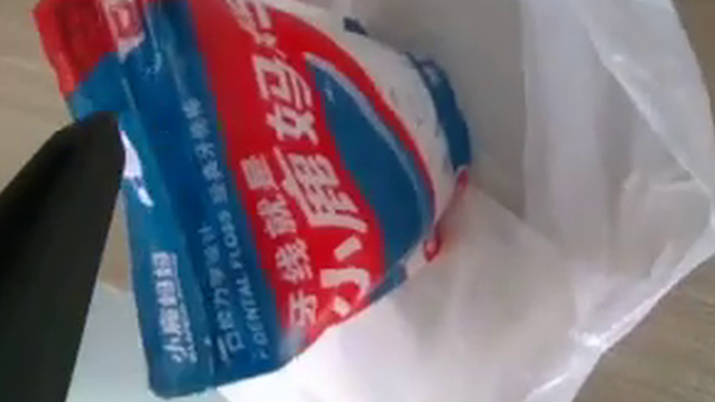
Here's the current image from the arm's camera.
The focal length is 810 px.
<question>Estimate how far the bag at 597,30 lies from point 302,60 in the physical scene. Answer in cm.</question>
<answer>10.9 centimeters</answer>
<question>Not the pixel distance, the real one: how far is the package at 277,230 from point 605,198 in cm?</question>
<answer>12.8 centimeters</answer>
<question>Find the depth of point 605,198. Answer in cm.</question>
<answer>30.8 centimeters</answer>
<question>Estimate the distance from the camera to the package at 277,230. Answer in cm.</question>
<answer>26.9 centimeters</answer>
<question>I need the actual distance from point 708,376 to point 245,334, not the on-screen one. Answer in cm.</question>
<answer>18.4 centimeters</answer>
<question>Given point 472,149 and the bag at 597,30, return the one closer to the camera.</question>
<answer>the bag at 597,30</answer>
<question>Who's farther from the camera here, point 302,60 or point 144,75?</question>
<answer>point 302,60</answer>
